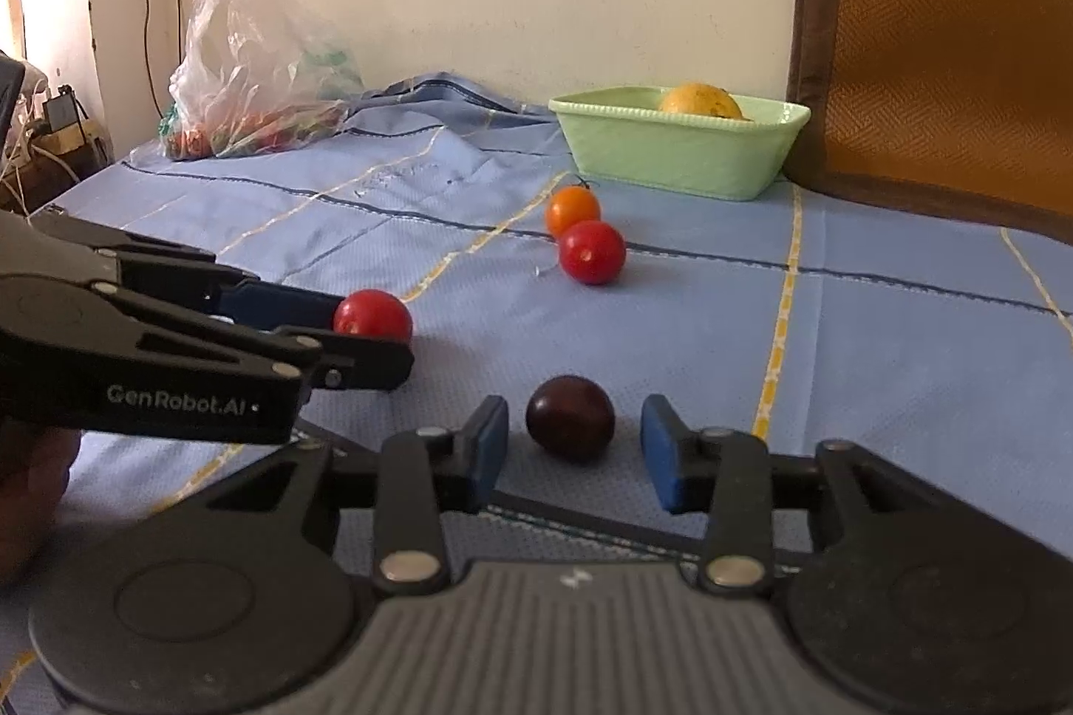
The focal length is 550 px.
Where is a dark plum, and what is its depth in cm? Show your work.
Location: (571, 418)
Endpoints: (530, 398), (612, 439)
Size in pixels = √((612 − 530)² + (439 − 398)²) = 92 px
Real size ≈ 2.5 cm
Distance = focal length × real size / size in pixels = 550 × 2.5 / 92 = 14.9 cm
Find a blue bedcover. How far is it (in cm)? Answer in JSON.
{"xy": [918, 337], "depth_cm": 19.5}
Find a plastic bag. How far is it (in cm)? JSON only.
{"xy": [253, 63], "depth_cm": 46.5}
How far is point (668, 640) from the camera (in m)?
0.045
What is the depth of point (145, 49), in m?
0.610
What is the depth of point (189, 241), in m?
0.299
